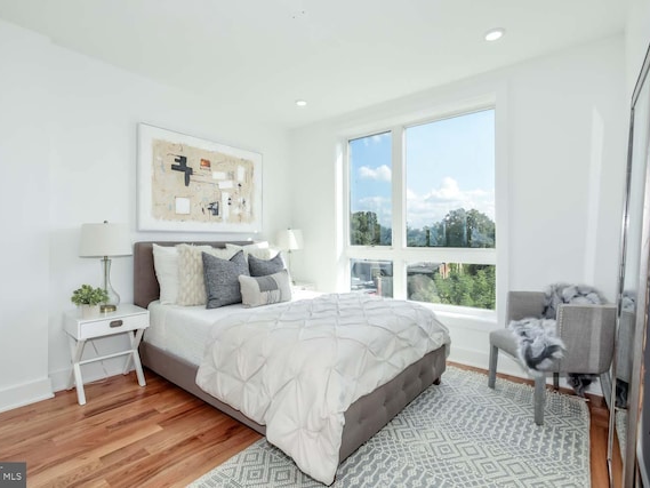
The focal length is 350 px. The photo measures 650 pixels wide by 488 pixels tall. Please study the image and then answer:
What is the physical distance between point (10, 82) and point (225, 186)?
6.27 ft

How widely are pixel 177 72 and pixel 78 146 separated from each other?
1071 millimetres

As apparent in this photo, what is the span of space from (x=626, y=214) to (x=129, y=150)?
3711mm

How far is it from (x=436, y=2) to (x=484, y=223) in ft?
6.52

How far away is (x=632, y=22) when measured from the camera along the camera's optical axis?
2295 millimetres

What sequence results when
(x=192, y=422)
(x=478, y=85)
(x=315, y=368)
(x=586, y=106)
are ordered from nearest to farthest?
(x=315, y=368) < (x=192, y=422) < (x=586, y=106) < (x=478, y=85)

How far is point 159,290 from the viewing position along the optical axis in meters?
3.18

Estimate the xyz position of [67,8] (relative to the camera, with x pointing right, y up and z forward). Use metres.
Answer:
(-1.67, 1.53, 2.21)

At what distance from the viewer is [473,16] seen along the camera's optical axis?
2.42 meters

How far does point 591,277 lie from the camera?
278 centimetres

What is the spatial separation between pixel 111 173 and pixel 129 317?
129 centimetres

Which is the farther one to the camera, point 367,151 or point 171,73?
point 367,151

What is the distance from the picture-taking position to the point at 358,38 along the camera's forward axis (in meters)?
2.65

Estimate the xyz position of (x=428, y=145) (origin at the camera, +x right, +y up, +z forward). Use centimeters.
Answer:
(113, 107, 386)

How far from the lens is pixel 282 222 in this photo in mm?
4729

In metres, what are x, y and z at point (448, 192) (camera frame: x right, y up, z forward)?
(1.29, 0.54, 3.70)

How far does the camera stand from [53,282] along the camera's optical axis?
2687mm

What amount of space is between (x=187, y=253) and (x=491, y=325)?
282 cm

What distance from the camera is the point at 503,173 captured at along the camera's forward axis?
3.17 metres

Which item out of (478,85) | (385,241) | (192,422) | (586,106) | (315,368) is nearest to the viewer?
(315,368)

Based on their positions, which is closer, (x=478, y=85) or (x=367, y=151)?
(x=478, y=85)

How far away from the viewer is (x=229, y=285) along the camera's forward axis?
9.63 feet

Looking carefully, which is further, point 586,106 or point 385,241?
point 385,241
